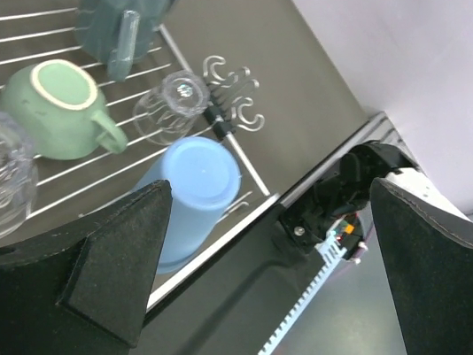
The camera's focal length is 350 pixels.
side-to-side offset of the blue tumbler from fingertips 4.9 centimeters to the left
Determine whether the mug at x=51, y=97 is positioned to the right of the gripper in the frame. No
How far to go forward till I'm level with the blue tumbler? 6.5 centimeters
